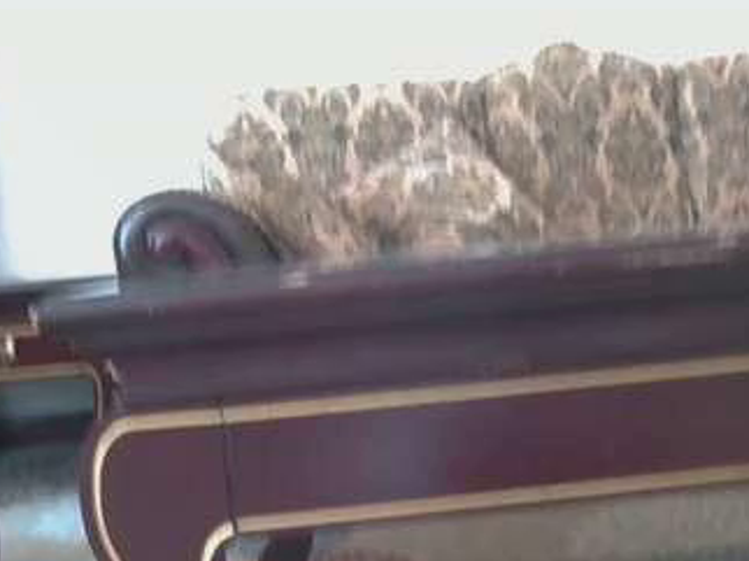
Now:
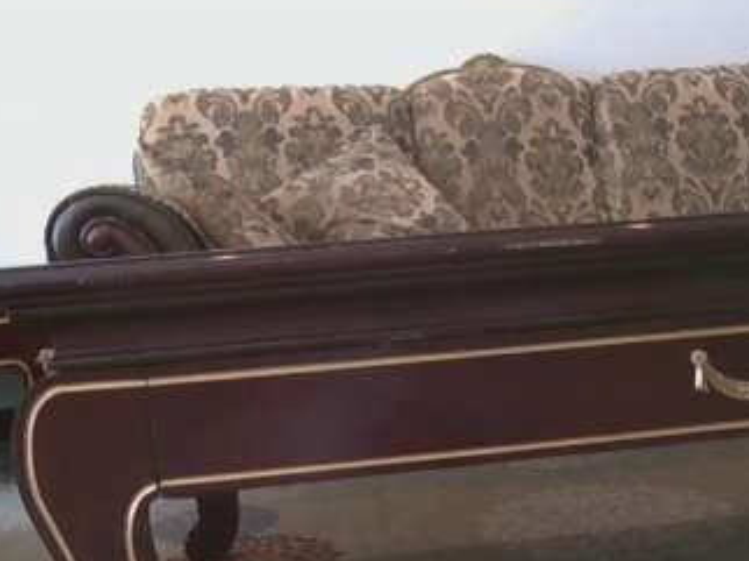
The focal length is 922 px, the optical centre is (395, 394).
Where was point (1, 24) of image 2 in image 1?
[67, 24]
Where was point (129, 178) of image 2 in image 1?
[196, 181]
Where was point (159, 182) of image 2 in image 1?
[227, 184]
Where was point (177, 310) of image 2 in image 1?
[254, 339]
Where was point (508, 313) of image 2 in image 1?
[620, 336]
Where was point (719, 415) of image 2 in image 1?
out of view
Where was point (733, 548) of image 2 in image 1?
out of view
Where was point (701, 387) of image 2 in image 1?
out of view
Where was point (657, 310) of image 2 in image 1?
out of view
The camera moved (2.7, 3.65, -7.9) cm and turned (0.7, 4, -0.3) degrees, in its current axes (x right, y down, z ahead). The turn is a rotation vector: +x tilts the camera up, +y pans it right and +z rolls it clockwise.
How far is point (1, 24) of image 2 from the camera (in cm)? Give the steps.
Match in image 1: (67, 24)
Lens distortion: small
With the camera's turn undone = (67, 24) rotated by (-0.7, -4, 0.3) degrees = (-4, 25)
Disparity in x = -4 - 1 = -5 px, too small to triangulate
Depth by eye ≈ 265.0 cm
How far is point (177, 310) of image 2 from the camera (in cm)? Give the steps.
Match in image 1: (254, 339)
Lens distortion: small
With the camera's turn undone = (254, 339) rotated by (-0.7, -4, 0.3) degrees = (188, 349)
Disparity in y = 349 - 310 = 39 px
Pixels from centre = 349 - 394 = -45 px
Depth = (focal length * move down - pixels from centre * move ahead) / disparity = (922 * 3.65 - (-45) * (-7.9)) / 39 = (3365.3 - 355.5) / 39 = 3009.8 / 39 = 77.2 cm
